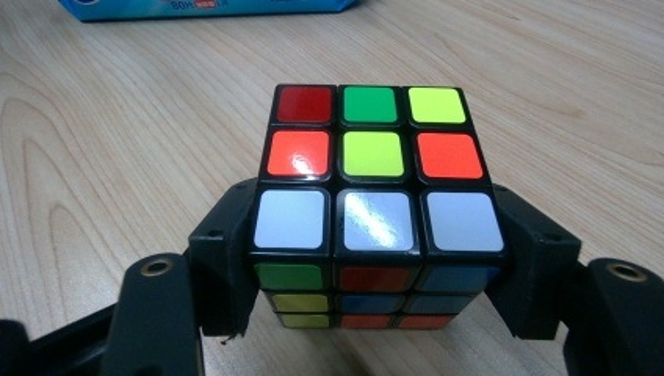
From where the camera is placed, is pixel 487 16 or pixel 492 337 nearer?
pixel 492 337

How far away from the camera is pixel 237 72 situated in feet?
0.64

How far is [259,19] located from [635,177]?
0.749ft

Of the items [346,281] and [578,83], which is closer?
[346,281]

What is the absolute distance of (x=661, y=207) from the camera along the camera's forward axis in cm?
14.1

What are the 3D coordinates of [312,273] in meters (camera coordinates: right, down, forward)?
(-0.004, 0.017, 0.069)

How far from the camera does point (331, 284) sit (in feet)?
0.24

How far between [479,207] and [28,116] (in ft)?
0.71

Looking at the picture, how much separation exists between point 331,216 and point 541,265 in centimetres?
4.0

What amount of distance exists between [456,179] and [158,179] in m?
0.13

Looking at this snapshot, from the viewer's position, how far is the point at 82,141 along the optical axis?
164 mm

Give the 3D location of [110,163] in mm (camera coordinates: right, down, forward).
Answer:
(-102, -11, 156)

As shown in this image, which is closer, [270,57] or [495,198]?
[495,198]

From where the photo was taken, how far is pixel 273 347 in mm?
110

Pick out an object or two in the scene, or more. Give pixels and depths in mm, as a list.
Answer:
- cube [373,195]: 71 mm

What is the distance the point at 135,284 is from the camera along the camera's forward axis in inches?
2.36

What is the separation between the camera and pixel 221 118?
17.3cm

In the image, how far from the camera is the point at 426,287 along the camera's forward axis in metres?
0.07
